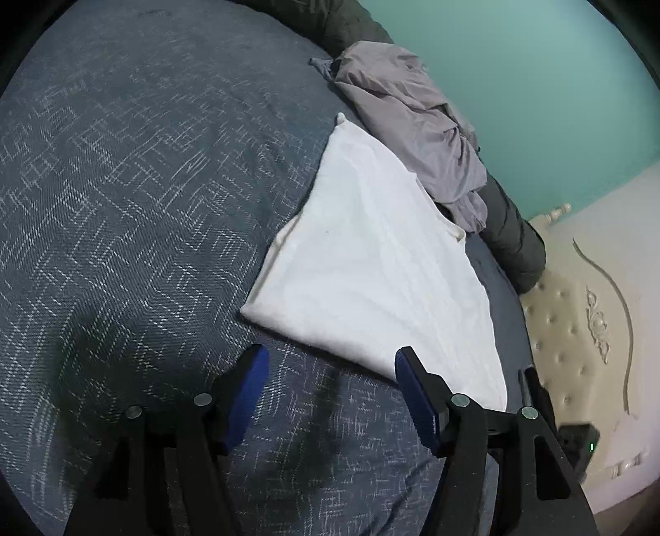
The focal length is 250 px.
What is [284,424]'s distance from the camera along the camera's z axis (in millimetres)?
115

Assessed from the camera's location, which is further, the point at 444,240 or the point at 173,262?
the point at 444,240

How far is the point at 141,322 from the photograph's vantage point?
8.0 centimetres

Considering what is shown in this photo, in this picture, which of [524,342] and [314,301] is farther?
[524,342]

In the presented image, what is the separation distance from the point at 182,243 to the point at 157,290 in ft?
0.085

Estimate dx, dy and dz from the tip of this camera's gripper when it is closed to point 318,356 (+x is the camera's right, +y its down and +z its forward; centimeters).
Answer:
(-0.7, 1.1, 1.5)

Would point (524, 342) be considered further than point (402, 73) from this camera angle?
Yes

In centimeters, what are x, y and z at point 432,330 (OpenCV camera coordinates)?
(10.2, 5.0, 23.6)

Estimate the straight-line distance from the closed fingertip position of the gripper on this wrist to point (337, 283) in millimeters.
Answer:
45

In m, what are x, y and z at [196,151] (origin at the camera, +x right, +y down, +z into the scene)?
(-0.080, -0.077, 0.122)

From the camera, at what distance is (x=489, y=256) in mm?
844

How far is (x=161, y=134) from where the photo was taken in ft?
0.347

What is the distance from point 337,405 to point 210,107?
0.227 metres

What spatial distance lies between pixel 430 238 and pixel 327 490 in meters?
0.323

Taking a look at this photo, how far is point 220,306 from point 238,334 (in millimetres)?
16

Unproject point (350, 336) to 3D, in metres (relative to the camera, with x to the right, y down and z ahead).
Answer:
(0.012, 0.033, 0.148)

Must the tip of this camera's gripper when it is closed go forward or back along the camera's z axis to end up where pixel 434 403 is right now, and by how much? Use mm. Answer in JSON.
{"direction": "back", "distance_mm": 56}

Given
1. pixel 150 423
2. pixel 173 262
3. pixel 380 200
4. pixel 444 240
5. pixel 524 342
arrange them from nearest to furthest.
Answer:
pixel 150 423, pixel 173 262, pixel 380 200, pixel 444 240, pixel 524 342

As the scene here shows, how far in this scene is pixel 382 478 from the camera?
13.9cm

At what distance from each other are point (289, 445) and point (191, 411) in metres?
0.063

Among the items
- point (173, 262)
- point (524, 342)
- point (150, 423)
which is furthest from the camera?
point (524, 342)

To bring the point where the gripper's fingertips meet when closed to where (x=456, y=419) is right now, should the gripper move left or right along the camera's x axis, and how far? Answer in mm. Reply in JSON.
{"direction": "right", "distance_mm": 41}

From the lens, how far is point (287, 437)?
0.372ft

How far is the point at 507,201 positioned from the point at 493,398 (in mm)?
900

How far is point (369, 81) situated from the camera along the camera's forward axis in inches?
13.43

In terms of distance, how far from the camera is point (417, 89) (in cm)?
38.7

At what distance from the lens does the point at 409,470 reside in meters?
0.160
